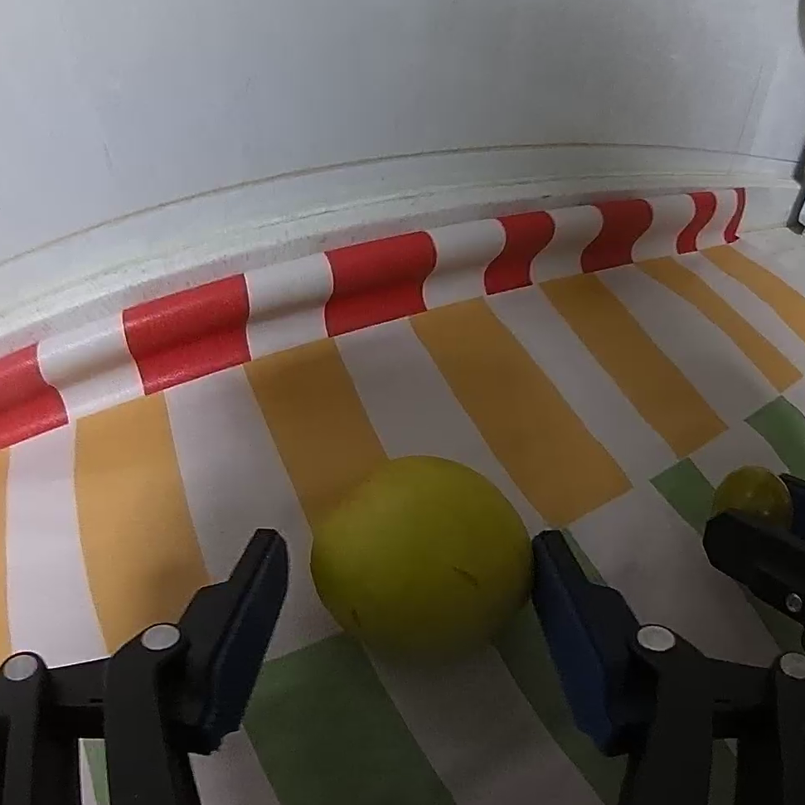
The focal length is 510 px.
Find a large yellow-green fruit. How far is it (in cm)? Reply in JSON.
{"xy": [419, 563], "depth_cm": 9.6}
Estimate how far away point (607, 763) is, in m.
0.10
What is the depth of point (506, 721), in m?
0.11
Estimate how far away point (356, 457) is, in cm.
16.5
